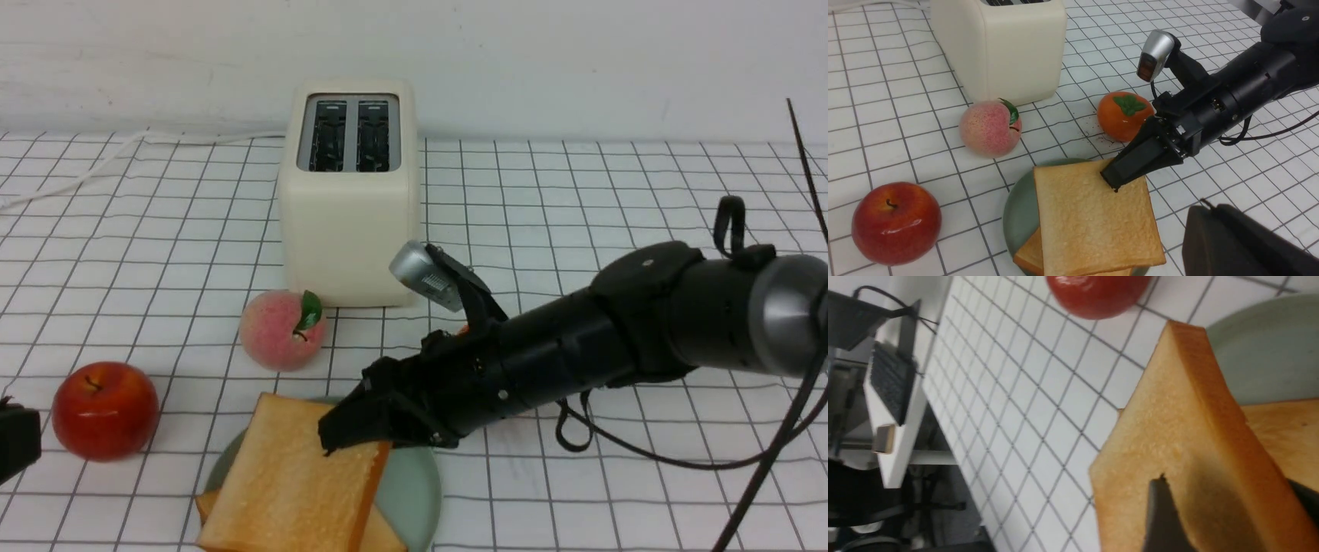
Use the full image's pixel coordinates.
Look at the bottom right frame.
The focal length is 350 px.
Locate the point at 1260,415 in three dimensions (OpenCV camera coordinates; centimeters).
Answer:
(10.8, -0.3, 21.1)

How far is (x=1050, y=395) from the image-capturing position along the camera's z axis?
0.400 m

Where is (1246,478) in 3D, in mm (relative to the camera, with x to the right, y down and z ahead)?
(42, 15, 88)

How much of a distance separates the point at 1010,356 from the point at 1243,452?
1.436 feet

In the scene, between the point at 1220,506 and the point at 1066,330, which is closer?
the point at 1220,506

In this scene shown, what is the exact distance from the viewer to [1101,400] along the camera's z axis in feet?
1.085

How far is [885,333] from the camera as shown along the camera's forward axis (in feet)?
3.754

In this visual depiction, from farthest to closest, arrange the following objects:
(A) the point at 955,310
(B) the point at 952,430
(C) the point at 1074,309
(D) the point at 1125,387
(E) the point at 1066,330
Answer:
(A) the point at 955,310
(B) the point at 952,430
(E) the point at 1066,330
(D) the point at 1125,387
(C) the point at 1074,309

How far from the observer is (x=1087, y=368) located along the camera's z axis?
0.353 metres

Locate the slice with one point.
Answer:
[1173,459]

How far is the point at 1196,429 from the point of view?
108 millimetres

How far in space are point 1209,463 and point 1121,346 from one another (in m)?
0.232

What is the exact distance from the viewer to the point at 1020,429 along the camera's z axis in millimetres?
443

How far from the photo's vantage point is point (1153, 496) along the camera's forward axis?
100mm

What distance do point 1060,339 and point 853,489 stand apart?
1607mm

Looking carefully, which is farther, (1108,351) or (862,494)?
(862,494)

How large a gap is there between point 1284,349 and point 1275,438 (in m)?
0.052

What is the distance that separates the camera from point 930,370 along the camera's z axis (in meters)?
0.801
